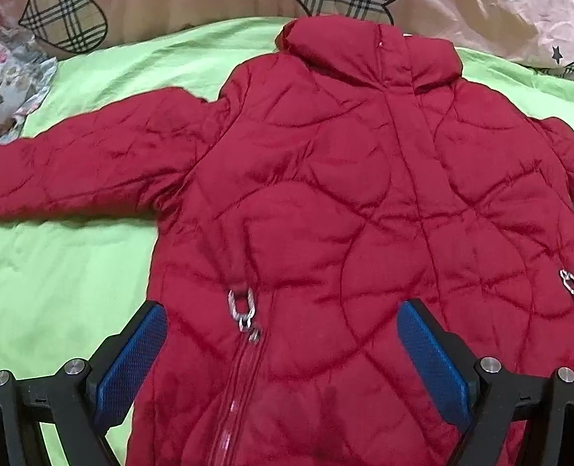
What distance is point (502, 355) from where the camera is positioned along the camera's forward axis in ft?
0.571

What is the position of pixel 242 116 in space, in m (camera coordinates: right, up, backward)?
(-0.042, 0.110, -0.279)

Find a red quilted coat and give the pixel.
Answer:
[352,216]

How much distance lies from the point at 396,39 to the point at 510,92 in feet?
0.636

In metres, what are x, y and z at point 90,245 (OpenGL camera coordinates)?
(-0.190, -0.016, -0.258)

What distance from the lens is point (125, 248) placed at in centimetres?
26.0

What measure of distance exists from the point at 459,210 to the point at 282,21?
0.380m

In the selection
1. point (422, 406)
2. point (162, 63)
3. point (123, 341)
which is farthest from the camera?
point (162, 63)

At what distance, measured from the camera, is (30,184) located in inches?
10.57

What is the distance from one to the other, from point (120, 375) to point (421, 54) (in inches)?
17.46

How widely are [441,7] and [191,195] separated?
46.0cm

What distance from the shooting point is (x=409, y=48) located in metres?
0.342

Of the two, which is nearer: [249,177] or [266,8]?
[249,177]

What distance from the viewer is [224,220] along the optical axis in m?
0.236

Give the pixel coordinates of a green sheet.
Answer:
[31, 310]

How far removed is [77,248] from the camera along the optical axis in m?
0.257

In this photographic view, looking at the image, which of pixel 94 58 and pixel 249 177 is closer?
pixel 249 177

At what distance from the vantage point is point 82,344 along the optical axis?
8.23 inches

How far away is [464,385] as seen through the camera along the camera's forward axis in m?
0.065
